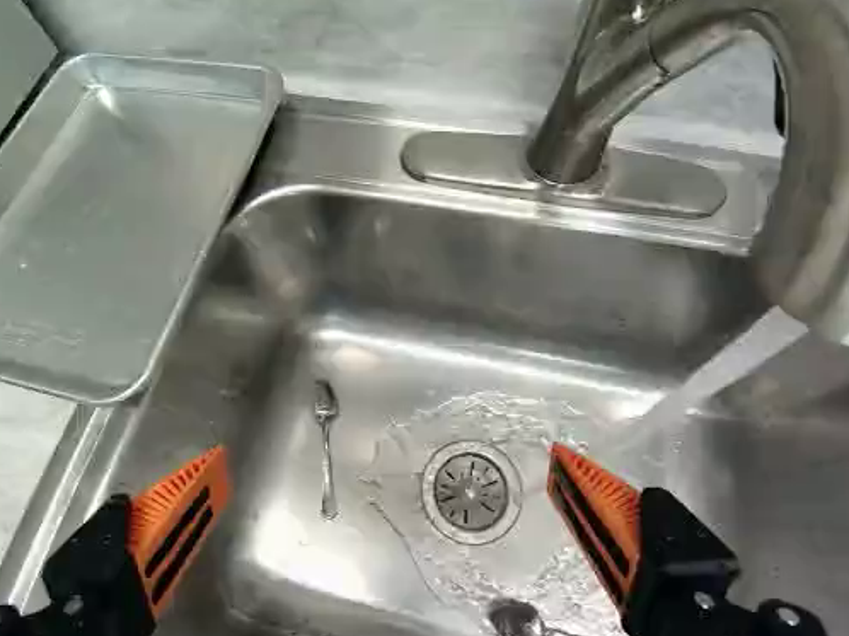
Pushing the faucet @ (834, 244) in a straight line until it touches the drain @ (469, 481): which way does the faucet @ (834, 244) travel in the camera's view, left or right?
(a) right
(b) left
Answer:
b
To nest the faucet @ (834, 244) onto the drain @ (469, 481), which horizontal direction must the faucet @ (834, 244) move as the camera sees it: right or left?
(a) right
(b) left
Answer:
b
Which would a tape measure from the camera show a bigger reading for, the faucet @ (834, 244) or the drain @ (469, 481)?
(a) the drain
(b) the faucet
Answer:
a
